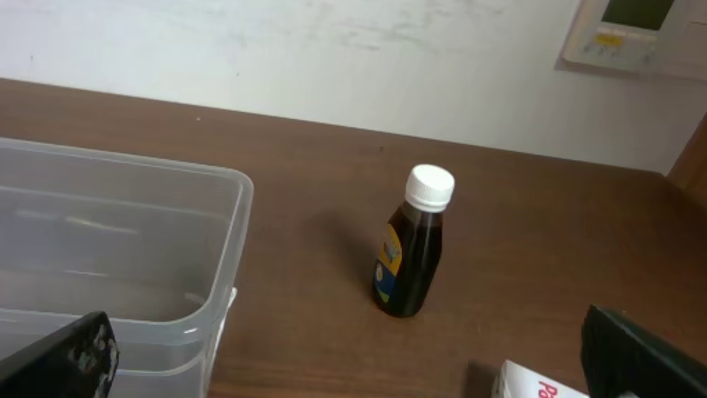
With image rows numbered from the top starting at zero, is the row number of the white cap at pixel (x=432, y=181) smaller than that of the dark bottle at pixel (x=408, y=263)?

yes

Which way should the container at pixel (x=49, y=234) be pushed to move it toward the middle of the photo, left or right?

right

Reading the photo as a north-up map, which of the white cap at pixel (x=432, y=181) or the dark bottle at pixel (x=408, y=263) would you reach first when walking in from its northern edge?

the white cap

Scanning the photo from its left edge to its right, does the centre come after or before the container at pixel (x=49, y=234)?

after

